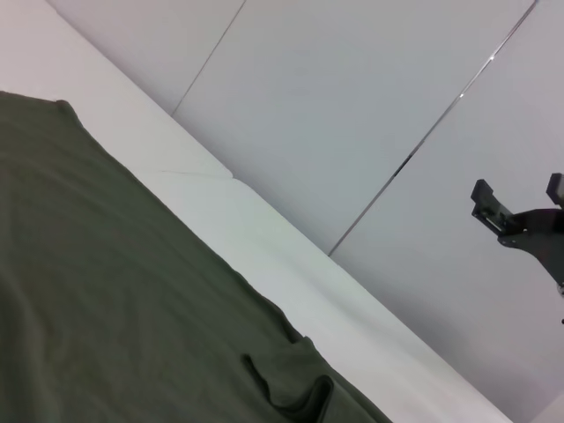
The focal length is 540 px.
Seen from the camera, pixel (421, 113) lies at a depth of 81.5cm.
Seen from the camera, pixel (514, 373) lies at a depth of 80.3cm.
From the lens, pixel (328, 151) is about 87.6cm away.
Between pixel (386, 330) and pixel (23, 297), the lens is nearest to pixel (23, 297).
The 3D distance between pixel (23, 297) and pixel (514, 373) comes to 71.8cm.
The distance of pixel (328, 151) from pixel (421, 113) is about 15.6cm.
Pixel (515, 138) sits 77.1cm from the camera.
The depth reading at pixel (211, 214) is 67.2cm.
